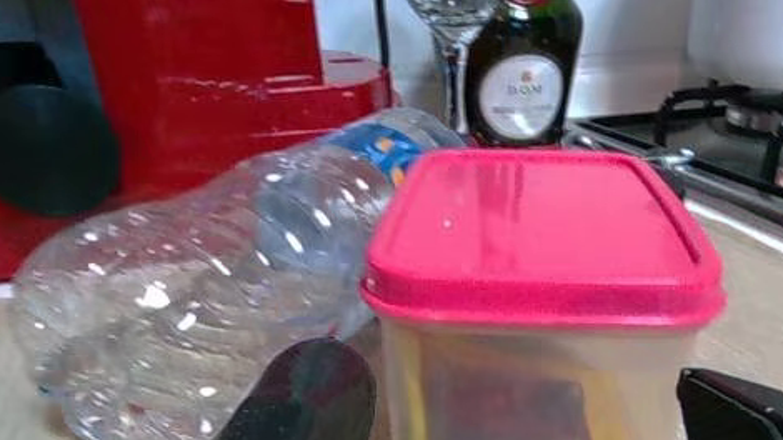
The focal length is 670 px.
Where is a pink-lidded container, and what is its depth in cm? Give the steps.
Pixel: (540, 354)
Endpoints: (383, 350), (685, 364)
Size in pixels = √((685 - 383)² + (364 - 350)²) = 302 px
Real size ≈ 5.8 cm
Distance from the camera = focal length × real size / size in pixels = 670 × 5.8 / 302 = 12.9 cm
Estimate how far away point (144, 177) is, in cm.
29.5
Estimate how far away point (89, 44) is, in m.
0.28
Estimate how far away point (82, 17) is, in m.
0.27
